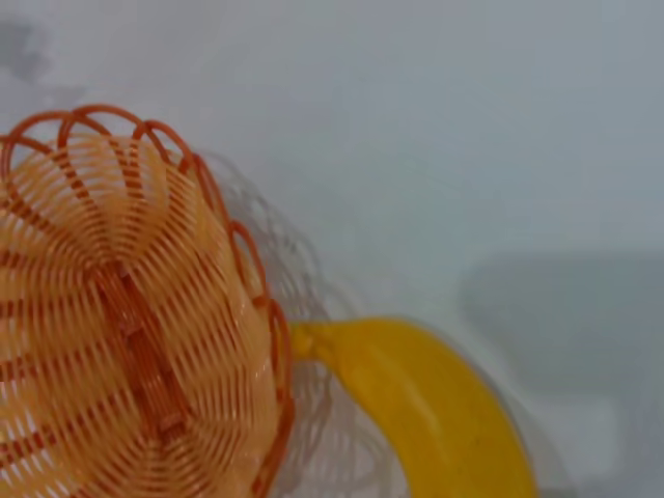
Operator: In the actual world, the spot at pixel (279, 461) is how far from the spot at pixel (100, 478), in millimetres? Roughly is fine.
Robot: Around 66 mm, point to point.
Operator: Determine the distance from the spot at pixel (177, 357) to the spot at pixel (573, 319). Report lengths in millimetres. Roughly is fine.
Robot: Roughly 150 mm.
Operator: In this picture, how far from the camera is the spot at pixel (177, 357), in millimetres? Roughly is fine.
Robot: The spot at pixel (177, 357) sits about 246 mm away.
